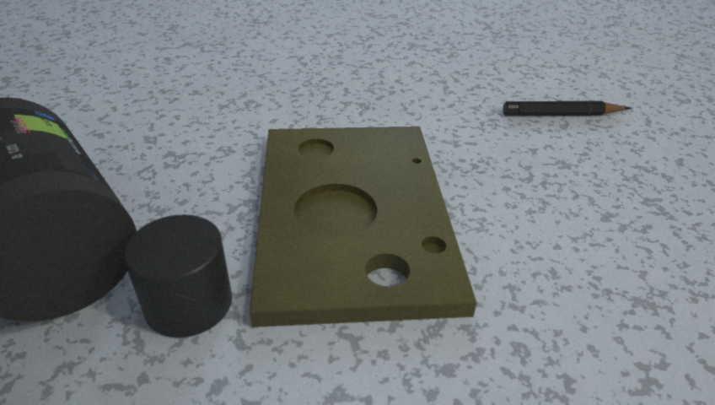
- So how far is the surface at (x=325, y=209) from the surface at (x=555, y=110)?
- 19.4 cm.
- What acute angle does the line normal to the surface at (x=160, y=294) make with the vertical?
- 90 deg.
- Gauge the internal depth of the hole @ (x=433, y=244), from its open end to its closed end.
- 0.5 cm.
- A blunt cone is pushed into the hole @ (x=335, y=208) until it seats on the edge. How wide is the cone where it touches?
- 4.4 cm.
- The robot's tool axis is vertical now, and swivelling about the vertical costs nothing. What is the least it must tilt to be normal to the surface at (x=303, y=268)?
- 0 deg.
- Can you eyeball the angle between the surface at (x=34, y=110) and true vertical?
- 53 deg.
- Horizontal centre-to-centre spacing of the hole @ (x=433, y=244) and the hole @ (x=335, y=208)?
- 5.6 cm.
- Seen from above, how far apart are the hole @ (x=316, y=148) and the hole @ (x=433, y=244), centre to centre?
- 10.5 cm.
